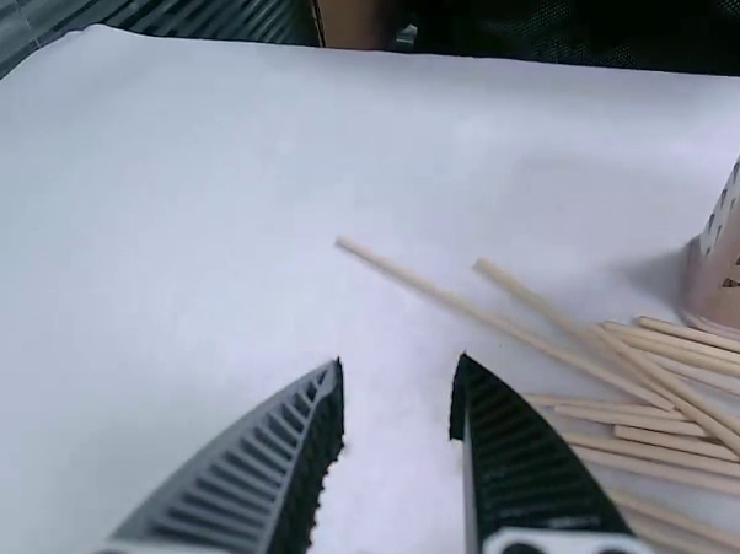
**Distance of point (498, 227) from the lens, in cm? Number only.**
30.3

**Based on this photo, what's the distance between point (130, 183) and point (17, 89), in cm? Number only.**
18.2

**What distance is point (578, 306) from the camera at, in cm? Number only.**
26.9

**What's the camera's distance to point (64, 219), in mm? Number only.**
329

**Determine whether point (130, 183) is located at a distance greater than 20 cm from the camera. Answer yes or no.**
yes

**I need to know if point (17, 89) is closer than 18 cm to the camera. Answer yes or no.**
no

